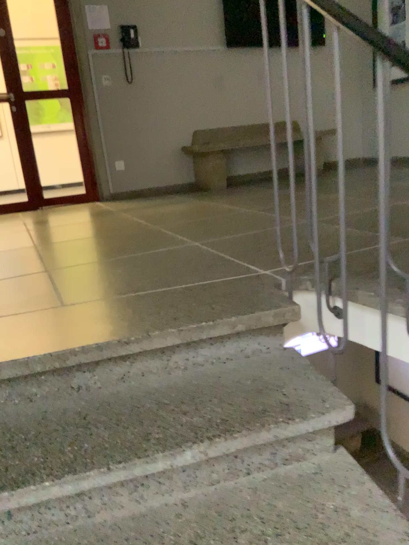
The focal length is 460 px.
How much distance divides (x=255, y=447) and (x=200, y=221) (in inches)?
75.3

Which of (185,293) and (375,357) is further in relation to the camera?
(185,293)

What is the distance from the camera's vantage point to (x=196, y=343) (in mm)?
1357

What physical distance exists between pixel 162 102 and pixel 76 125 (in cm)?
91

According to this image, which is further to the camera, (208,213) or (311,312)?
(208,213)

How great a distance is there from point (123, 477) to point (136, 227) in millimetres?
2022

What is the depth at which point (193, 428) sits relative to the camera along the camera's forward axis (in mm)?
1097

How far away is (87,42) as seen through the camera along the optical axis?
4.39 meters

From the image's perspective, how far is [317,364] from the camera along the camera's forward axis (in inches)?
53.2

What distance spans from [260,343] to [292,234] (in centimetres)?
42

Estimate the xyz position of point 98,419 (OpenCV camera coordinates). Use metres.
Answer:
(-0.27, 0.39, 1.15)

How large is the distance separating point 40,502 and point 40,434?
0.52 ft

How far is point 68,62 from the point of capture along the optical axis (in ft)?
14.4

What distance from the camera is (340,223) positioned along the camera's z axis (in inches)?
40.2

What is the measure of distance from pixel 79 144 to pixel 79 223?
1.58 m

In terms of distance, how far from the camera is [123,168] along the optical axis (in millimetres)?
4738

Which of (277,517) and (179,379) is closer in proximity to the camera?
(277,517)

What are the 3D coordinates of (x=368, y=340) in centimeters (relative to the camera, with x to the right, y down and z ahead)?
(47, 21, 129)

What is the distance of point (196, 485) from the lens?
3.66ft

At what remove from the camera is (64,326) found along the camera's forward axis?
1.38 metres

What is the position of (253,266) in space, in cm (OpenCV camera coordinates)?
(20, 0, 182)

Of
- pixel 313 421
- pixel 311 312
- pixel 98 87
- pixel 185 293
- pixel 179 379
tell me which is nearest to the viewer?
pixel 313 421

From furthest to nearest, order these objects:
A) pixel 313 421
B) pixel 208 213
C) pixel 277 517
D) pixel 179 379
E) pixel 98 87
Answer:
pixel 98 87 → pixel 208 213 → pixel 179 379 → pixel 313 421 → pixel 277 517
